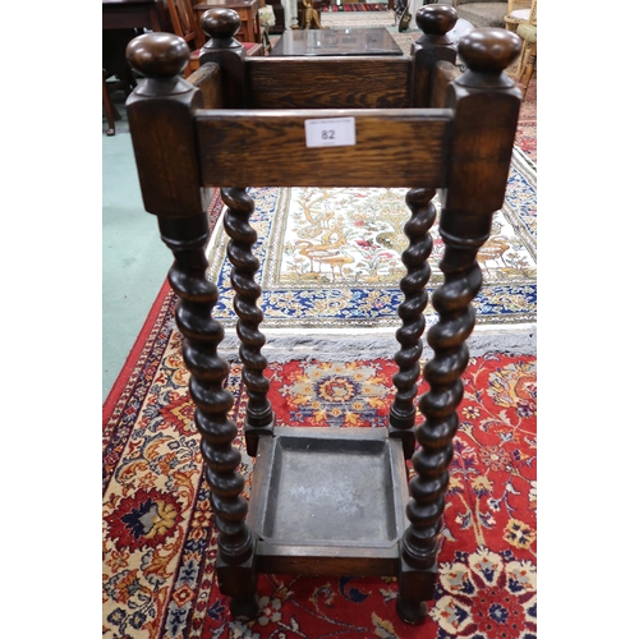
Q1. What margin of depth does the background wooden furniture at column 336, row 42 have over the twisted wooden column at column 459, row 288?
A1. Something like 2.1 meters.

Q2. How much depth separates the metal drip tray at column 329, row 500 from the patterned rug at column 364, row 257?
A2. Something like 0.7 meters.

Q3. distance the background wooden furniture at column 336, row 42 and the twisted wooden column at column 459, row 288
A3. About 2.3 meters, straight-line.

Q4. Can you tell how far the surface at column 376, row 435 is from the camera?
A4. Maybe 1.3 meters.

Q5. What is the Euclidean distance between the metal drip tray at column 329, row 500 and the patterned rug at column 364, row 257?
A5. That's roughly 0.8 meters.

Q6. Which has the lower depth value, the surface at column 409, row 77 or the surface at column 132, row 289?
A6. The surface at column 409, row 77 is the nearer one.

